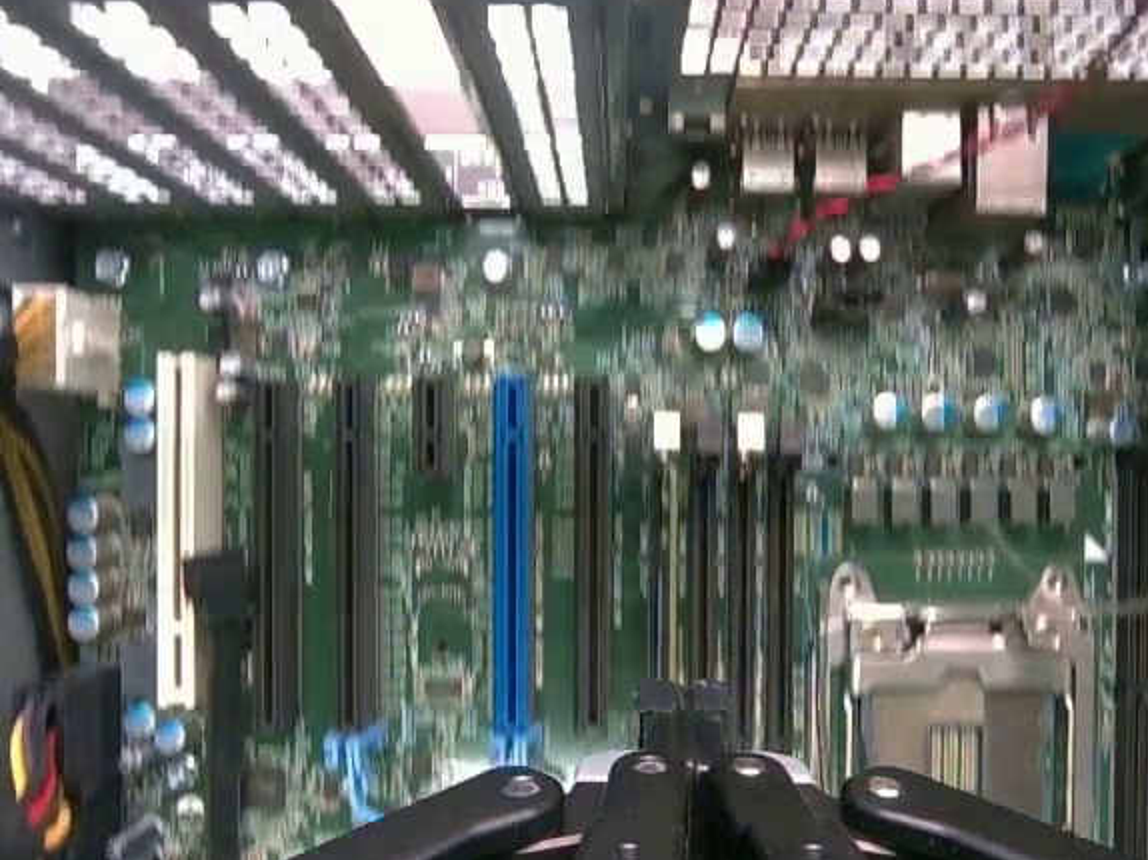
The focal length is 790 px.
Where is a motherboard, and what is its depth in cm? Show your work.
Location: (491, 475)
Opposite edges: (74, 571), (1141, 522)
Size in the image = √((1141 − 74)² + (571 − 522)²) = 1068 px
True size ≈ 27.7 cm
Distance from the camera = focal length × true size / size in the image = 790 × 27.7 / 1068 = 20.5 cm
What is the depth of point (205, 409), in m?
0.195
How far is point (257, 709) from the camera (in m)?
0.198
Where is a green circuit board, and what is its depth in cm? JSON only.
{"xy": [381, 323], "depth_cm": 20.5}
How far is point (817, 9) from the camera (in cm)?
14.4
